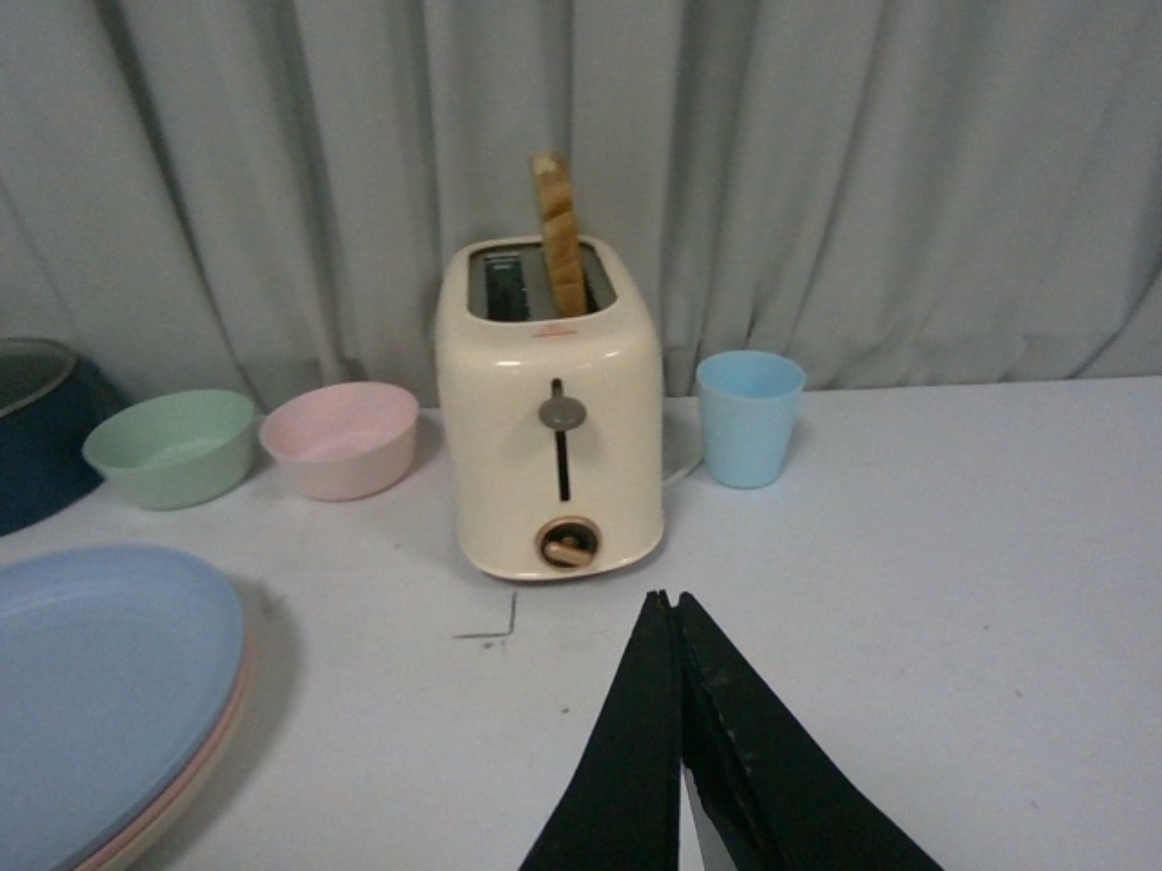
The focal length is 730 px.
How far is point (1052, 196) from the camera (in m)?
0.546
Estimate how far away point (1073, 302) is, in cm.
60.7
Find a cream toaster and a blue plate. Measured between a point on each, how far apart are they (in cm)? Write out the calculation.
Cream toaster: at (551, 400), depth ~ 37.5 cm
Blue plate: at (118, 636), depth ~ 41.7 cm
Gap across the image ~ 28.7 cm
Depth gap = 41.7 - 37.5 = 4.2 cm
Straight-line distance = sqrt(gap across the image**2 + depth gap**2) = sqrt(28.7**2 + 4.2**2) = 29.0 cm
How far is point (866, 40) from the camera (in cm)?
46.3
